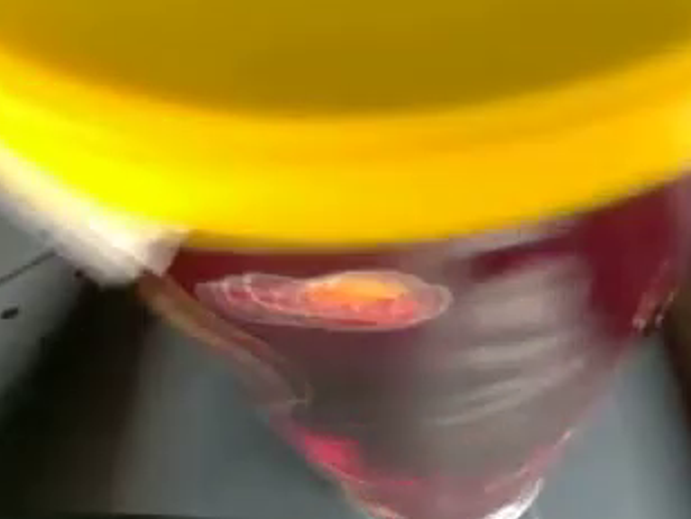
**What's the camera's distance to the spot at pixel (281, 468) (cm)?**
roughly 22.6cm

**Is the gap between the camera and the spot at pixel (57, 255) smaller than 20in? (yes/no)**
yes

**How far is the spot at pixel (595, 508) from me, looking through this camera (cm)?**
roughly 21.1cm

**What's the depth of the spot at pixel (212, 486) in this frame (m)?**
roughly 0.225m

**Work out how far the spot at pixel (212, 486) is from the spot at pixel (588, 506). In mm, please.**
roughly 109mm

